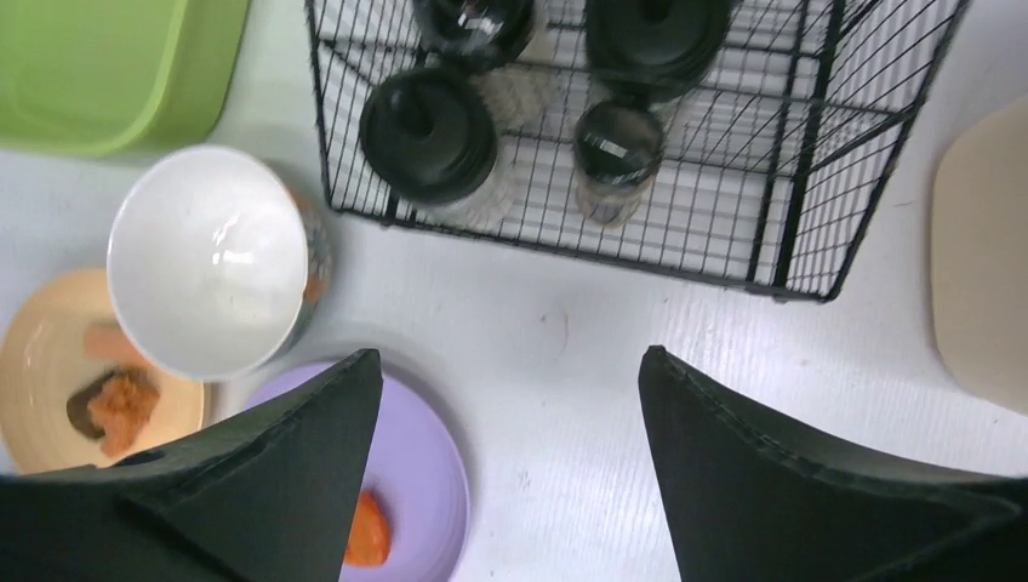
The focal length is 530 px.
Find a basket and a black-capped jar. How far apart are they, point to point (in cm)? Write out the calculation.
Basket: pixel (791, 127), depth ~ 34.2 cm
Black-capped jar: pixel (437, 157), depth ~ 23.2 cm
Gap in the image plane ~ 22.1 cm
Depth gap = 34.2 - 23.2 = 11.0 cm
Straight-line distance = sqrt(gap in the image plane**2 + depth gap**2) = sqrt(22.1**2 + 11.0**2) = 24.7 cm
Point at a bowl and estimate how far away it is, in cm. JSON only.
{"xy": [220, 260], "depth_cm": 40.9}
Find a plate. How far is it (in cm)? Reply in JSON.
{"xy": [416, 478], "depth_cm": 39.1}
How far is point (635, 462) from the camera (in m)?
0.364
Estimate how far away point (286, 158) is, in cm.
41.1
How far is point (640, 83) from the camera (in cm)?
22.5
